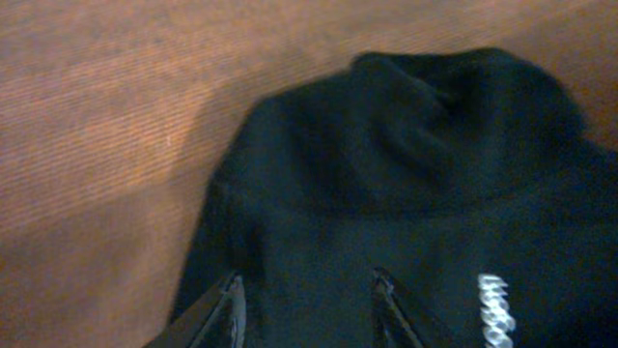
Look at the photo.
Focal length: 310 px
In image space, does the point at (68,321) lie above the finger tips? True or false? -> False.
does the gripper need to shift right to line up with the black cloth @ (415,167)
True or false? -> True.
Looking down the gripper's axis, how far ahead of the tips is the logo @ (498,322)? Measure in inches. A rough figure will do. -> Looks like 1 in.
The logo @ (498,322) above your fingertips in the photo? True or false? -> False.
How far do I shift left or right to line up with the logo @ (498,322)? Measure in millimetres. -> Roughly 85 mm to the right for the logo @ (498,322).
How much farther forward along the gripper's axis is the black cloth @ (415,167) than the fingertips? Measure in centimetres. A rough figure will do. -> 6 cm.
